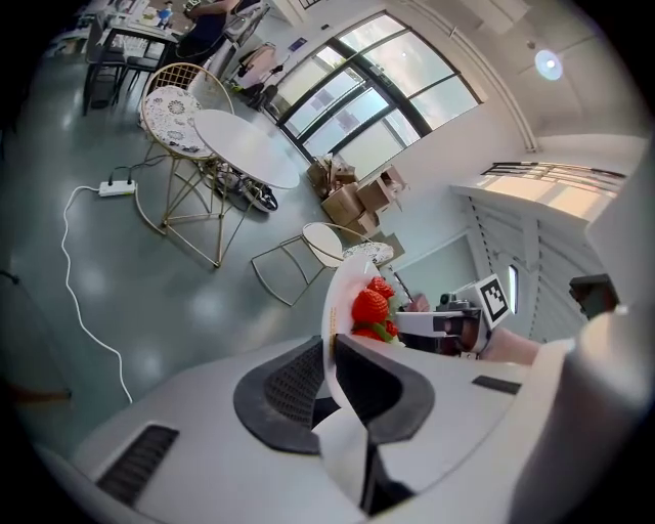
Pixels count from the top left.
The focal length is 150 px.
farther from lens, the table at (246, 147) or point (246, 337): point (246, 337)
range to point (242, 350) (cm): 70.0
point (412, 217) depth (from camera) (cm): 322.0
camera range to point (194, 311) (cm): 60.3
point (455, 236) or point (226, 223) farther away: point (455, 236)
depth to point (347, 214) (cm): 261.7
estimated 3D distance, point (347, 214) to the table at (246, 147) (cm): 229.1
